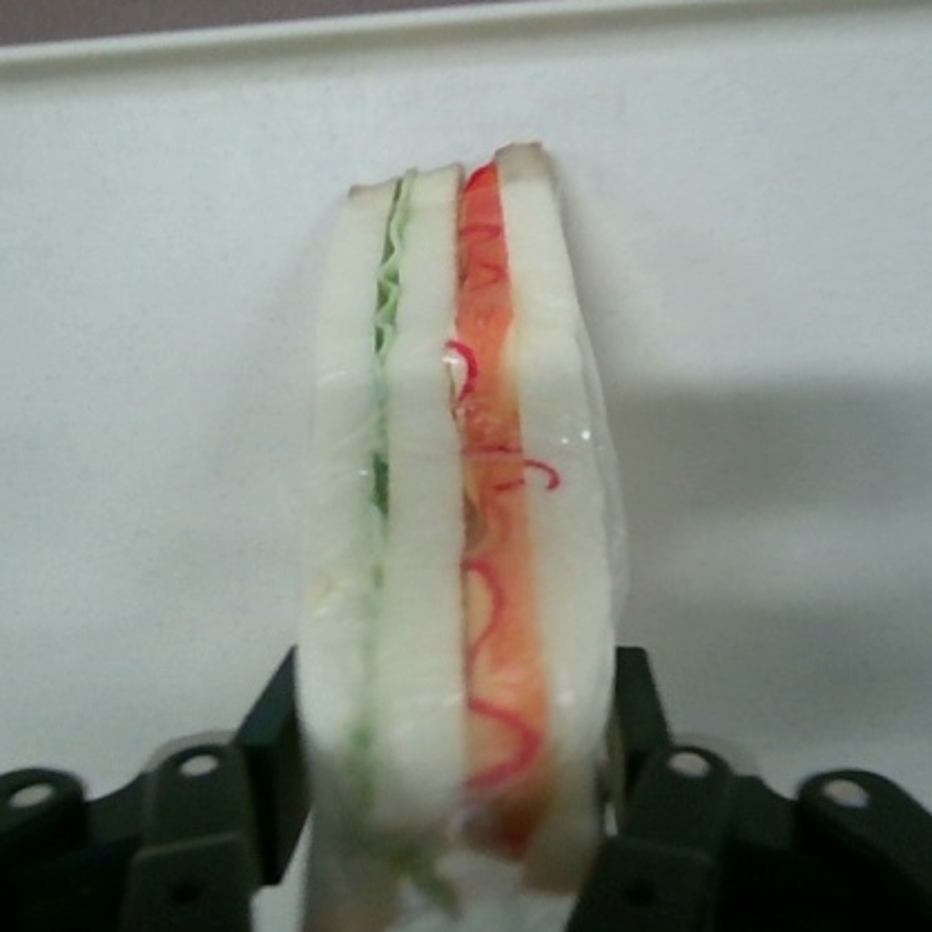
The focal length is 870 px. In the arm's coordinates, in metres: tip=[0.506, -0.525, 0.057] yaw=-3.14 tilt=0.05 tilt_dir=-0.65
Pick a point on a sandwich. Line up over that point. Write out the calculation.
Sandwich: pixel (467, 534)
Going straight down, the gripper lands at: (472, 685)
Gap right in the image ≈ 0.003 m
Gap up in the image ≈ 0.037 m
Image right, in the arm's axes = (cos(yaw), sin(yaw)) = (cos(-3.14), sin(-3.14)) = (-1.000, -0.002)
Image up, in the arm's axes = (-sin(yaw), cos(yaw)) = (0.002, -1.000)
Move = gap right · image right + gap up · image up = 0.003 · (-1.000, -0.002) + 0.037 · (0.002, -1.000) = (-0.003, -0.037) m
Target = tip + move = (0.506, -0.525) + (-0.003, -0.037) = (0.503, -0.562) m
Distance to move = √((-0.003)² + (-0.037)²) = 0.037 m
Lined up before the move (within 0.02 m)? 0.037 ≥ 0.02, so no
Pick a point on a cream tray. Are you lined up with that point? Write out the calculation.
Cream tray: pixel (888, 308)
Going straight down, the gripper lands at: (472, 685)
Gap right in the image ≈ 0.092 m
Gap up in the image ≈ 0.069 m
Image right, in the arm's axes = (cos(yaw), sin(yaw)) = (cos(-3.14), sin(-3.14)) = (-1.000, -0.002)
Image up, in the arm's axes = (-sin(yaw), cos(yaw)) = (0.002, -1.000)
Move = gap right · image right + gap up · image up = 0.092 · (-1.000, -0.002) + 0.069 · (0.002, -1.000) = (-0.092, -0.069) m
Target = tip + move = (0.506, -0.525) + (-0.092, -0.069) = (0.414, -0.594) m
Distance to move = √((-0.092)² + (-0.069)²) = 0.115 m
Lined up (within 0.02 m)? 0.115 ≥ 0.02, so no
